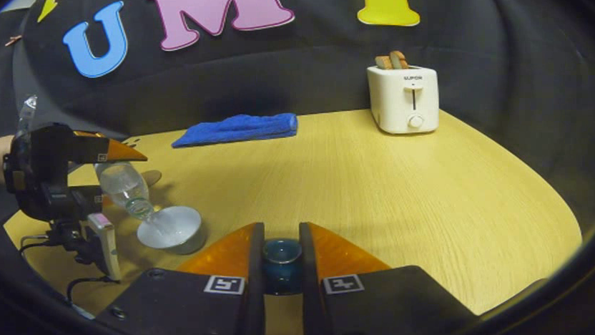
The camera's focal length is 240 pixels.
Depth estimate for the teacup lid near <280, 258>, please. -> 11.2 centimetres
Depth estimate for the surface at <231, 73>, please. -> 59.3 centimetres
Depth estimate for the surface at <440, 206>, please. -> 27.8 centimetres
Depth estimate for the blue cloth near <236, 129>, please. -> 63.1 centimetres
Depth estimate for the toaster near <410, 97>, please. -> 42.9 centimetres
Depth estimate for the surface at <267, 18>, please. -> 47.6 centimetres
